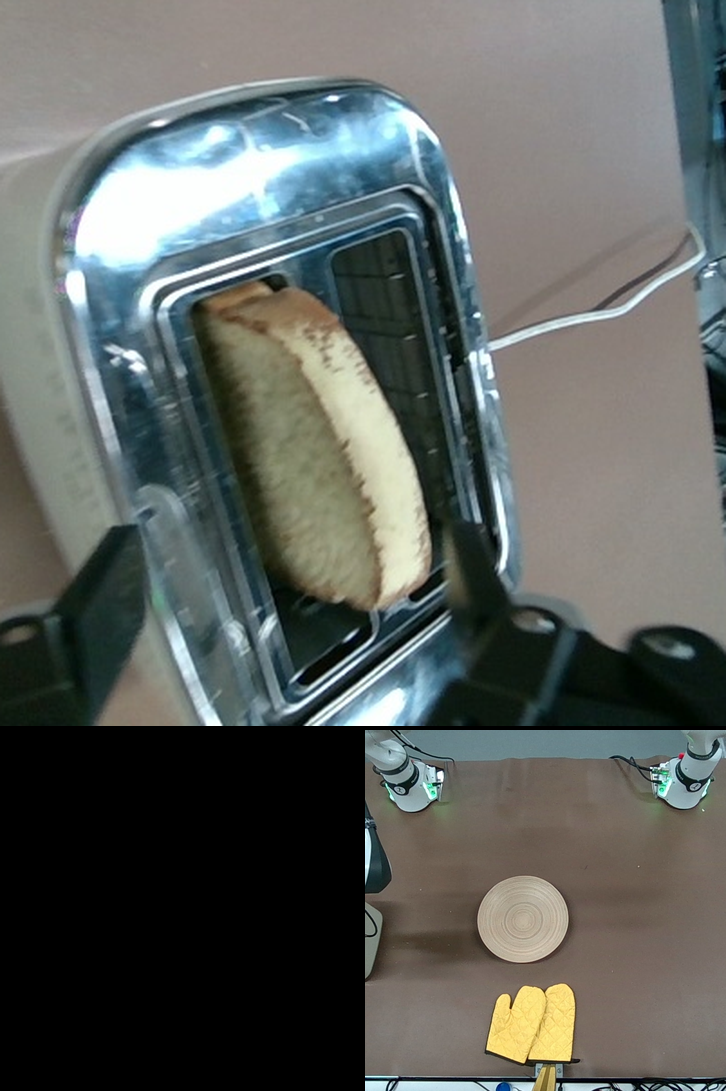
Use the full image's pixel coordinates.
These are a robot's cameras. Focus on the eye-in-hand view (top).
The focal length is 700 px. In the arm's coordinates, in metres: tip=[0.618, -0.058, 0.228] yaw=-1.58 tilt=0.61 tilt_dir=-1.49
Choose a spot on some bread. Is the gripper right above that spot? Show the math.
Bread: at (311, 455)
Going straight down, the gripper lands at: (203, 490)
Gap right in the picture ≈ 0.021 m
Gap up in the picture ≈ 0.013 m
Picture right, in the arm's axes = (cos(yaw), sin(yaw)) = (cos(-1.58), sin(-1.58)) = (-0.009, -1.000)
Picture up, in the arm's axes = (-sin(yaw), cos(yaw)) = (1.000, -0.009)
Move = gap right × picture right + gap up × picture up = 0.021 × (-0.009, -1.000) + 0.013 × (1.000, -0.009) = (0.013, -0.021) m
New position = tip + move = (0.618, -0.058) + (0.013, -0.021) = (0.631, -0.079) m
Distance to move = √(0.013² + (-0.021)²) = 0.025 m
Lined up (within 0.02 m)? 0.025 ≥ 0.02, so no
